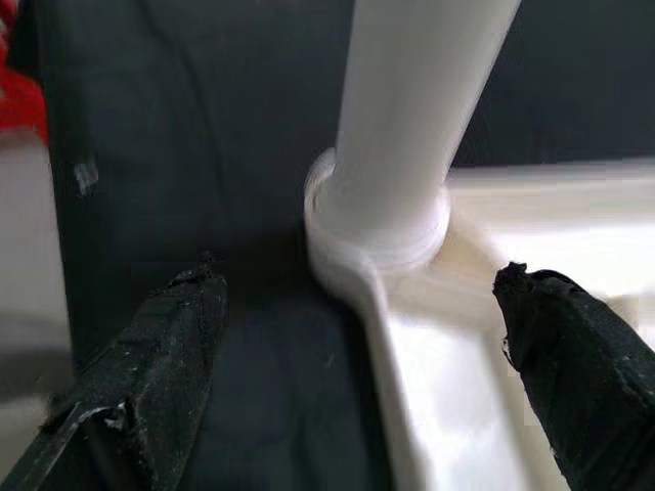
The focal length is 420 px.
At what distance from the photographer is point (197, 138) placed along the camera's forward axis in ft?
0.891

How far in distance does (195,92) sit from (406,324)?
8.32 inches

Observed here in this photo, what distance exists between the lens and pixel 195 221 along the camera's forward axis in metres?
0.245

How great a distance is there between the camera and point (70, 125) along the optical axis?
267mm

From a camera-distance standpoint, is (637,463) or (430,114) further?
(430,114)

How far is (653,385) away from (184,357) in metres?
0.076

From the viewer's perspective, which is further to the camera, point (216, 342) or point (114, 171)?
point (114, 171)

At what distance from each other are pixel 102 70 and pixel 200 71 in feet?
0.219

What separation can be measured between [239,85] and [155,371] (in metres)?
0.270

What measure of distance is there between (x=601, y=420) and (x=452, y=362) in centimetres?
14.9

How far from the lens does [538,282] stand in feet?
0.296

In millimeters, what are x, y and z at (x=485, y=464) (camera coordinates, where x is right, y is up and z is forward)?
(71, -101, 186)

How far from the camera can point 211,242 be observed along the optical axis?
0.782 feet

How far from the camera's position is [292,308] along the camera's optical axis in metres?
0.222

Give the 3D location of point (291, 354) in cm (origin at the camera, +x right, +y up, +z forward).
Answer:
(-1.9, -5.8, 21.1)

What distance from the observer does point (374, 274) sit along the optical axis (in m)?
0.199

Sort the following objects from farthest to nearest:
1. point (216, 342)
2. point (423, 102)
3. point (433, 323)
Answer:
point (433, 323) → point (423, 102) → point (216, 342)

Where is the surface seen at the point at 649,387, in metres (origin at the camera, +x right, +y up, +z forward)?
(0.048, -0.022, 0.061)

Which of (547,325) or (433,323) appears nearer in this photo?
(547,325)

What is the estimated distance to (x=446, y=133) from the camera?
5.99 inches

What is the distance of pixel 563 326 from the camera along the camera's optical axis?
79 millimetres

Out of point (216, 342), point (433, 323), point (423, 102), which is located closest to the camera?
point (216, 342)

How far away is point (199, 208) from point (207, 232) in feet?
0.060
